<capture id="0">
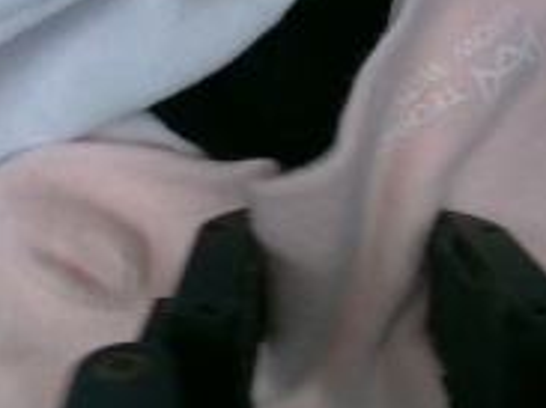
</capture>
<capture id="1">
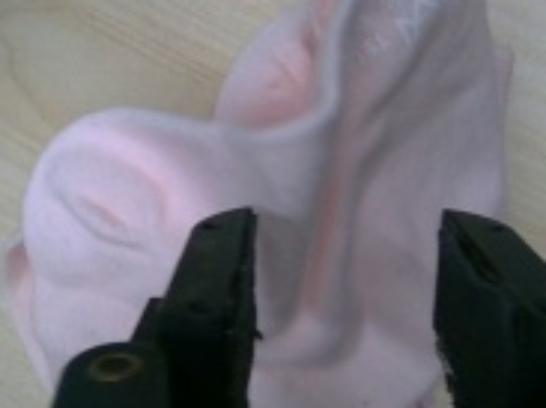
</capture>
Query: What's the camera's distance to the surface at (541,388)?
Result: ~2.8 in
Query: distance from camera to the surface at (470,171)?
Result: ~5.7 in
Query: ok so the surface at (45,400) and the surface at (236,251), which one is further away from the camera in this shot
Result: the surface at (45,400)
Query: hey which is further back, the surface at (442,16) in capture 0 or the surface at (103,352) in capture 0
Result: the surface at (442,16) in capture 0
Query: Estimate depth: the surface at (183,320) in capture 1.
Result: ~2.9 in
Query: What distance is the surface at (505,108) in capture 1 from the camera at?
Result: ~6.3 in
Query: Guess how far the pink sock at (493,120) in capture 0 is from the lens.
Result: ~3.3 in
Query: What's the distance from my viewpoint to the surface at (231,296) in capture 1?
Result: ~3.1 in
